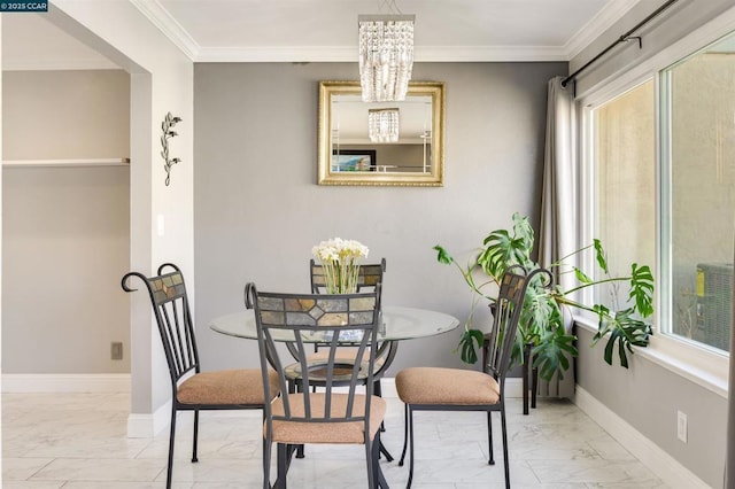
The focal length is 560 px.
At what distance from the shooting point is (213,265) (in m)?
4.00

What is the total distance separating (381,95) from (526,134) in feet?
5.29

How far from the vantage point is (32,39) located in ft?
12.2

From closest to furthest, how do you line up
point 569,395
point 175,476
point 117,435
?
point 175,476 < point 117,435 < point 569,395

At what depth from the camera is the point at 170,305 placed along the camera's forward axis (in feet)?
11.7

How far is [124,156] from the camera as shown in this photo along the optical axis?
159 inches

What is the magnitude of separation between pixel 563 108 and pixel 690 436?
219 centimetres

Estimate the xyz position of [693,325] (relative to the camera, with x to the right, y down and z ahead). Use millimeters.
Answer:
(1483, 369, 2543)

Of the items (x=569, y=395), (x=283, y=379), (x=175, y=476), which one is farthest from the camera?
(x=569, y=395)

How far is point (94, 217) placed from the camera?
4.06m

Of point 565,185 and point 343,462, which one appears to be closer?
point 343,462

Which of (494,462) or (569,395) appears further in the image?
(569,395)

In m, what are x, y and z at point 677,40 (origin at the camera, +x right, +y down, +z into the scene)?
(1.42, -0.93, 2.55)

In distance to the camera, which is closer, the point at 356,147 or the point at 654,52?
the point at 654,52

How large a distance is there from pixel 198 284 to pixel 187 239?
35cm

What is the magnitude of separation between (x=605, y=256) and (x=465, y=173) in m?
1.09

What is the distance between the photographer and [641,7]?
289 cm

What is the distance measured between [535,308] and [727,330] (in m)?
1.18

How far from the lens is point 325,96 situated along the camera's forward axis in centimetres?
395

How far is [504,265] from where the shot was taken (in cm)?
356

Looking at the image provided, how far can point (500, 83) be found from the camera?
13.0ft

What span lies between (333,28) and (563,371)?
2.73 meters

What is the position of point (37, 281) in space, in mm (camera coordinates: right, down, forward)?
(-2431, 275, 4109)
